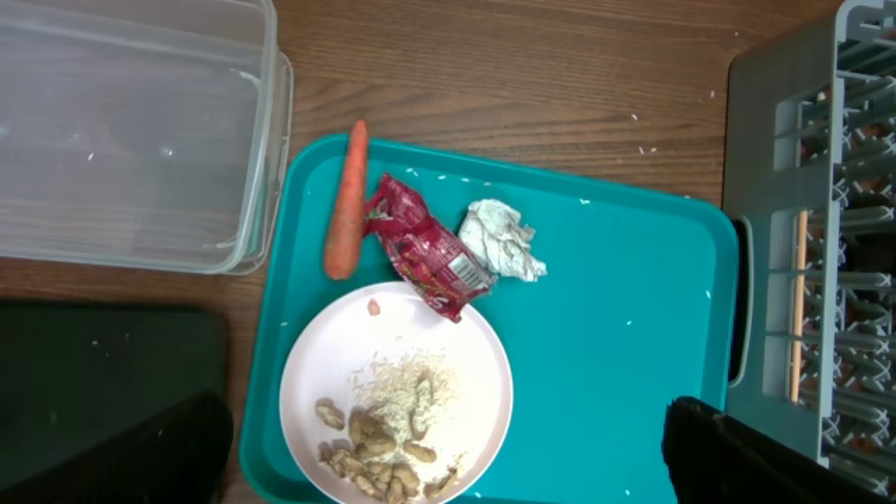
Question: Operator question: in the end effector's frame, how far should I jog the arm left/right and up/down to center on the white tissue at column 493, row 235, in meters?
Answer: Right by 0.036 m, down by 0.076 m.

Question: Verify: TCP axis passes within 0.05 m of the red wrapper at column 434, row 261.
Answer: No.

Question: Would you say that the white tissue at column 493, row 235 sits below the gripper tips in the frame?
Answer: No.

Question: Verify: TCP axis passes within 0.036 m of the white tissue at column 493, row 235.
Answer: No.

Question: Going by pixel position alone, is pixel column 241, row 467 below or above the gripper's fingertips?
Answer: Below.

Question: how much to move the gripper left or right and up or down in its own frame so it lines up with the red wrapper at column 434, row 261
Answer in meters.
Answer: Left by 0.011 m, down by 0.099 m.

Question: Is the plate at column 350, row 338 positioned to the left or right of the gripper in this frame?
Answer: Left.

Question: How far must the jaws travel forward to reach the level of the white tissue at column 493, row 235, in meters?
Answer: About 0.262 m.

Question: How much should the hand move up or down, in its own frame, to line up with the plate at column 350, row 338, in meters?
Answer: Down by 0.156 m.

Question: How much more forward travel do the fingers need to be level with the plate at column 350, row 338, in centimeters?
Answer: About 23.5 cm.

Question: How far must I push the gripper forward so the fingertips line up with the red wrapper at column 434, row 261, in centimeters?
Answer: About 26.3 cm.

